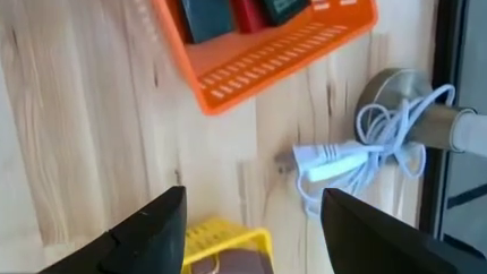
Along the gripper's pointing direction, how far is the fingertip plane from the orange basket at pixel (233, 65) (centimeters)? 18.2 centimeters
